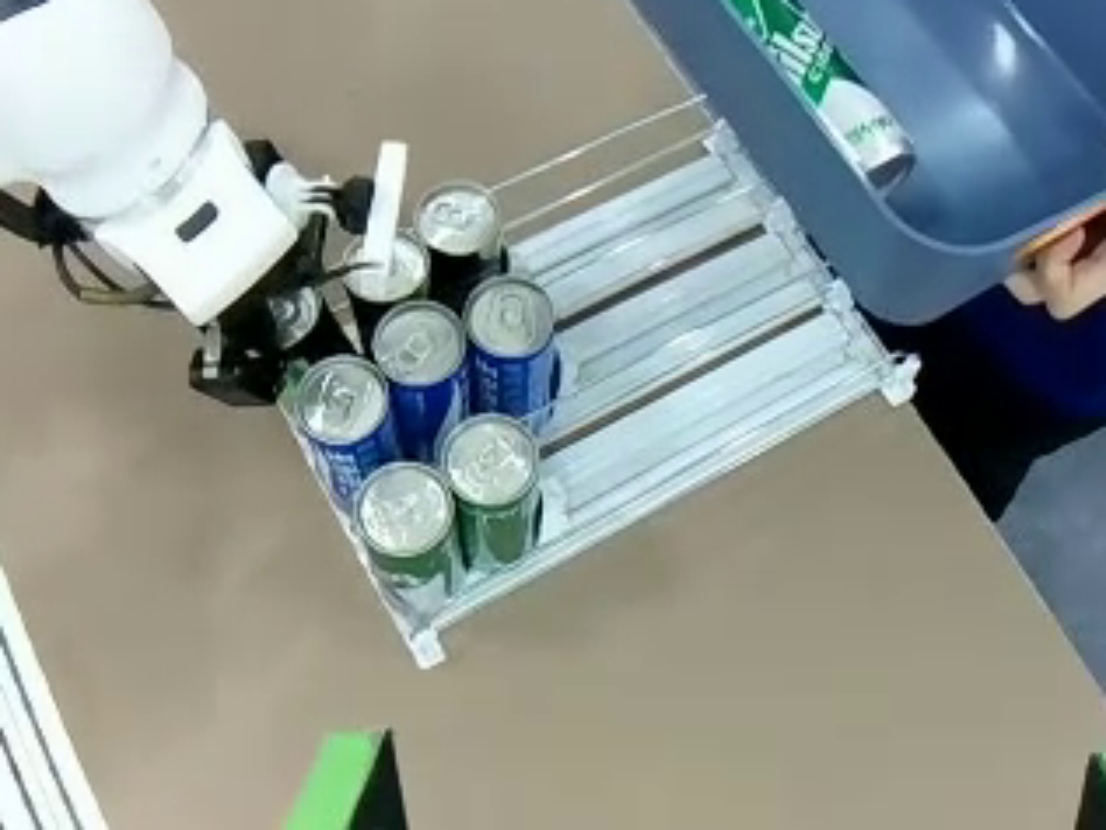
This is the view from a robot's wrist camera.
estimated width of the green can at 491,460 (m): 0.046
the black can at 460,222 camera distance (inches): 28.7
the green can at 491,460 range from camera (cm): 65.7
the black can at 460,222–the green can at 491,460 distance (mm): 158
